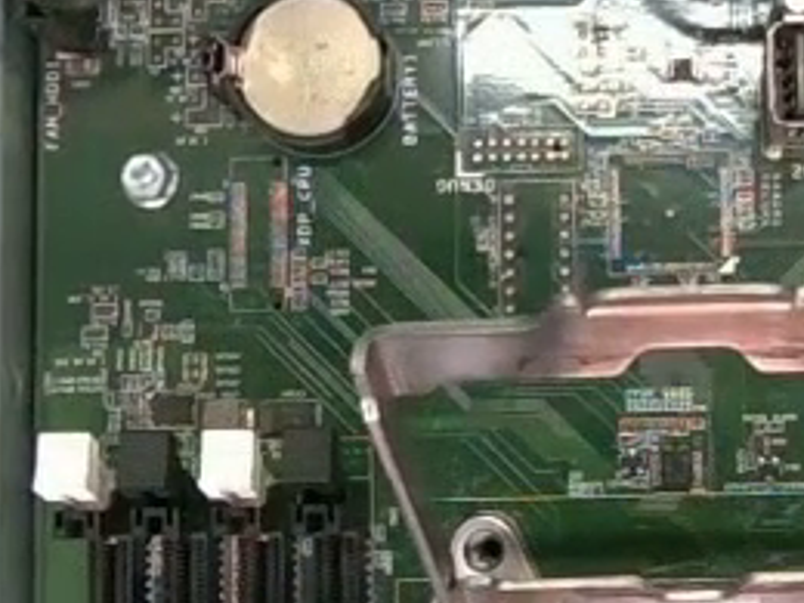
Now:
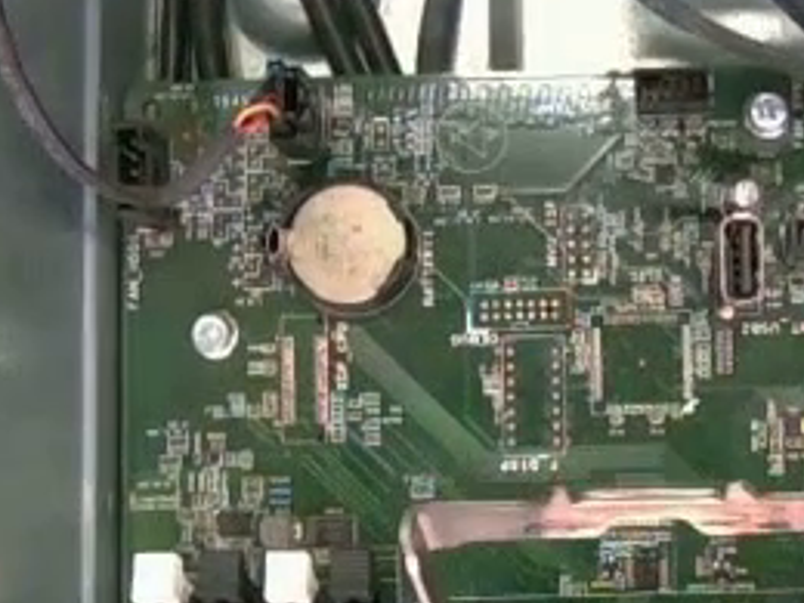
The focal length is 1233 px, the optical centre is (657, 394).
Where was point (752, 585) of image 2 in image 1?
out of view
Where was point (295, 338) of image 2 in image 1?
[247, 184]
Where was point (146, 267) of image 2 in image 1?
[68, 100]
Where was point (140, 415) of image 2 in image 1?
[58, 279]
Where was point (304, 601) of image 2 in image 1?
[250, 492]
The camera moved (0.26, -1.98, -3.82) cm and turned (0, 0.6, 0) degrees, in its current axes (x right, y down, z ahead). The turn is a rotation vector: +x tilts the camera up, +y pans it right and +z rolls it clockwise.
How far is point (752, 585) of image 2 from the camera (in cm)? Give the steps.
Match in image 1: out of view, so can't triangulate
Depth ≈ 20.5 cm
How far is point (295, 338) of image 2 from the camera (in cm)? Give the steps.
Match in image 1: (247, 184)
Lens distortion: small
Corrected for the turn = (247, 184) rotated by (0, -0.6, 0) degrees = (233, 183)
Parallax in y = 183 - 338 = -155 px
Pixels from centre = 183 - 394 = -211 px
Depth = (focal length · move down - pixels from centre · move ahead) / parallax = (1233 · (-1.98) - (-211) · (-3.82)) / (-155) = (-2441.34 - 806.02) / (-155) = -3247.36 / (-155) = 21.0 cm
